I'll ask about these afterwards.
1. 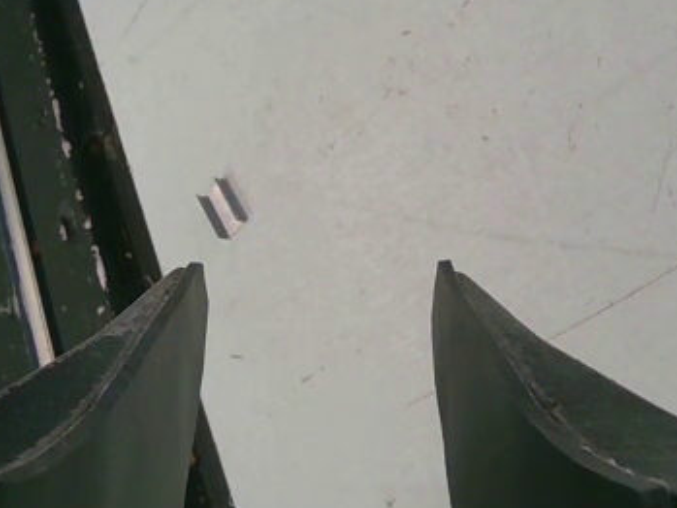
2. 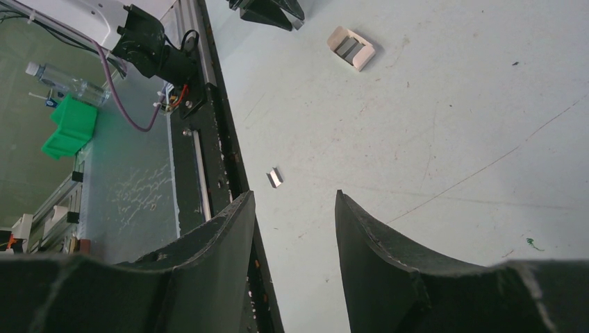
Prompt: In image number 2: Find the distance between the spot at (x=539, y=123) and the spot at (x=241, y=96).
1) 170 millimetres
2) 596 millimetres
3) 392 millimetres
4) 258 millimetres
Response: 3) 392 millimetres

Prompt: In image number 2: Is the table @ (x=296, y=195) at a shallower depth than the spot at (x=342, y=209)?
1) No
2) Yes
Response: 1) No

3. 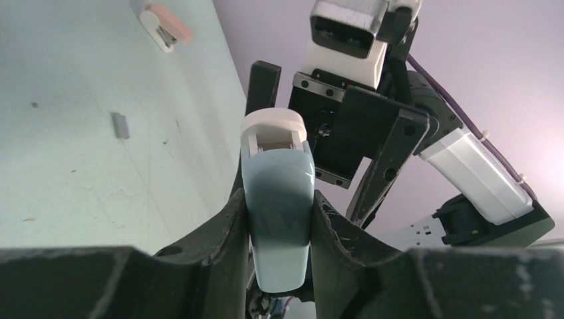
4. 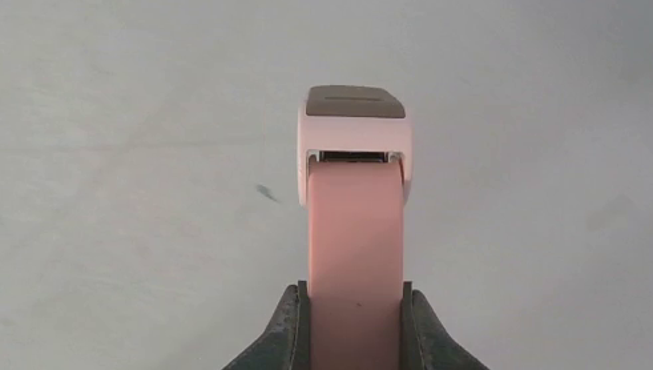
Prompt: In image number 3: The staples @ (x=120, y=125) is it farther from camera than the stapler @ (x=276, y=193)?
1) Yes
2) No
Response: 1) Yes

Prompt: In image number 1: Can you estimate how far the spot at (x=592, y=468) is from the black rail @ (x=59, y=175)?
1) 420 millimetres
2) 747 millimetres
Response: 1) 420 millimetres

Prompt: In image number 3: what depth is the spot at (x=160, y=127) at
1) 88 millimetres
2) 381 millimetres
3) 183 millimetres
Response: 2) 381 millimetres

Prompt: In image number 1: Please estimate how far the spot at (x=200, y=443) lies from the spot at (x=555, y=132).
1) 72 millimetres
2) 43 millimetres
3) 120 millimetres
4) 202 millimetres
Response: 4) 202 millimetres

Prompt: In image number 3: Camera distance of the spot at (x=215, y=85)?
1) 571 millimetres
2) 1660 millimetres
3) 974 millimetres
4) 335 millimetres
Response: 1) 571 millimetres

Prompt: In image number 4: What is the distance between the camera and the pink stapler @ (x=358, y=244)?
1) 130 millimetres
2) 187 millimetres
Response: 1) 130 millimetres

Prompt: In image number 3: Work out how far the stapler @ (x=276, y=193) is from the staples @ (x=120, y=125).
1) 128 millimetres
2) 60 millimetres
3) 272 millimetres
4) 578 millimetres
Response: 3) 272 millimetres

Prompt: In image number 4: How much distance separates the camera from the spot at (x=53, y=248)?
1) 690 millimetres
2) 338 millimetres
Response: 2) 338 millimetres

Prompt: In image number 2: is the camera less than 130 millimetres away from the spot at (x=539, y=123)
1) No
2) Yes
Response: 1) No

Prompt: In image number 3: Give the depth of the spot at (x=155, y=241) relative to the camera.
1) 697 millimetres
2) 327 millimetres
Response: 2) 327 millimetres

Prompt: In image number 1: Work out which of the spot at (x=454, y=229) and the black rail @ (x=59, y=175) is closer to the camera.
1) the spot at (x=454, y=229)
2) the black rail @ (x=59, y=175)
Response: 1) the spot at (x=454, y=229)

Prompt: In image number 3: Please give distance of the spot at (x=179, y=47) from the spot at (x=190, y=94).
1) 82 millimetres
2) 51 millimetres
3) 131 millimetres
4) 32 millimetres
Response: 1) 82 millimetres

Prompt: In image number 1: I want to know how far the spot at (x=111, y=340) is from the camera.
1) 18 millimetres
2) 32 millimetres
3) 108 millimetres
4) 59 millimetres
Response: 3) 108 millimetres

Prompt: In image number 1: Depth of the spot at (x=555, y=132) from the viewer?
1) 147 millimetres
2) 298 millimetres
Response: 2) 298 millimetres

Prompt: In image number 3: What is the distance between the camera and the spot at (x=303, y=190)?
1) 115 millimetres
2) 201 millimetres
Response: 1) 115 millimetres

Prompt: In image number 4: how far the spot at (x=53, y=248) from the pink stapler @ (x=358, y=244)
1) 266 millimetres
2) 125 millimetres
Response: 1) 266 millimetres

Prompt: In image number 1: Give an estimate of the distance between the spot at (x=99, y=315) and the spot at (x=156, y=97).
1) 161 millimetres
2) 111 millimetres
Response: 2) 111 millimetres

